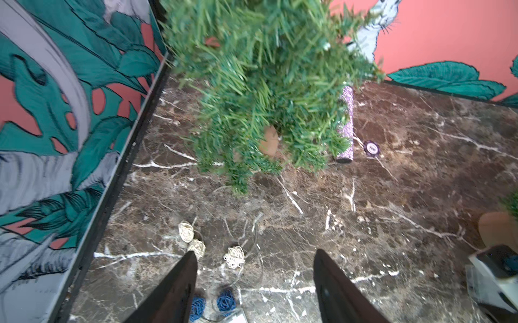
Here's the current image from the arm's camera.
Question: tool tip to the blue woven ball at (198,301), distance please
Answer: roughly 11 inches

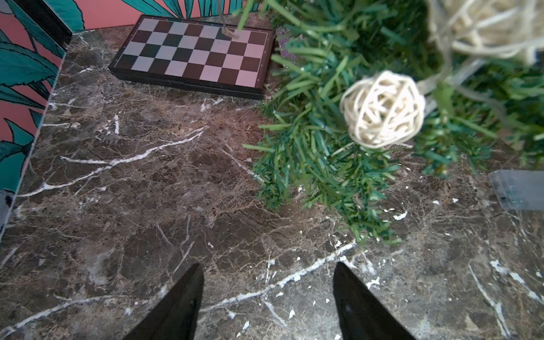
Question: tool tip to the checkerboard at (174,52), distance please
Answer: roughly 15 inches

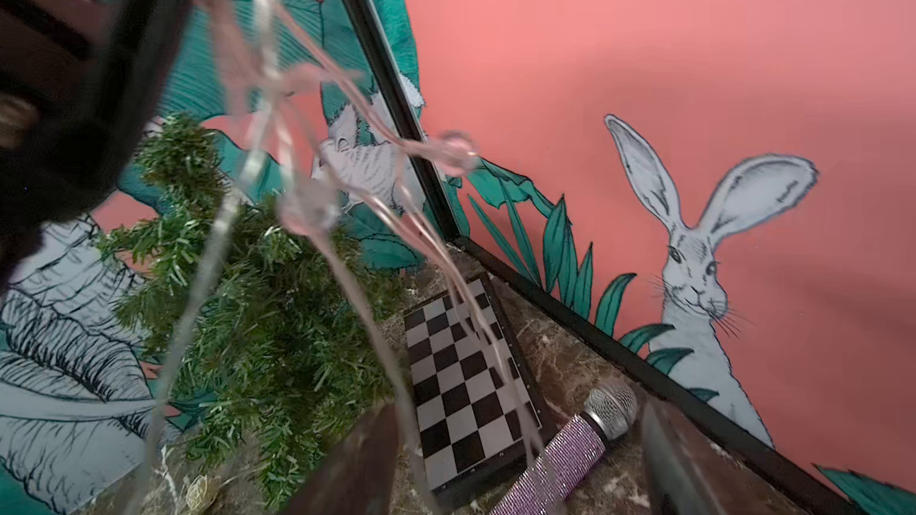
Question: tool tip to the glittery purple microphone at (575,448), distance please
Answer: roughly 14 inches

